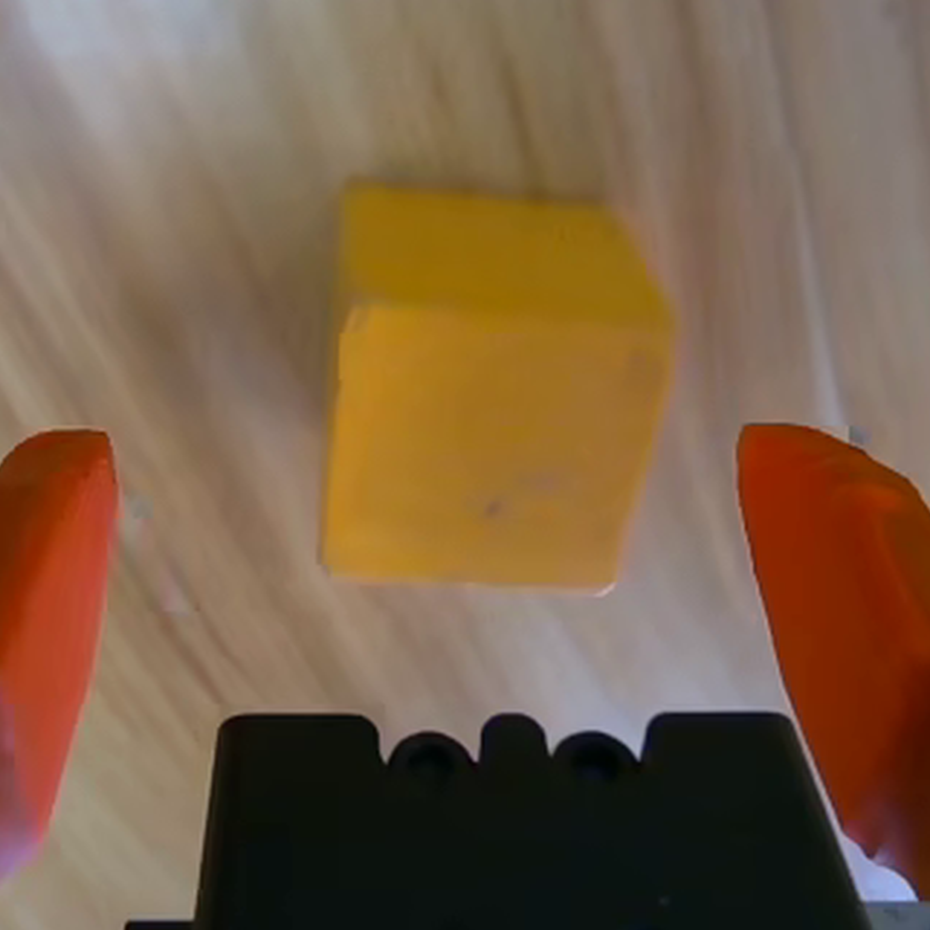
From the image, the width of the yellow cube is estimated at 4 centimeters.
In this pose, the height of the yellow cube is 4 centimeters.
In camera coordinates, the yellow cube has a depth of 13 centimeters.
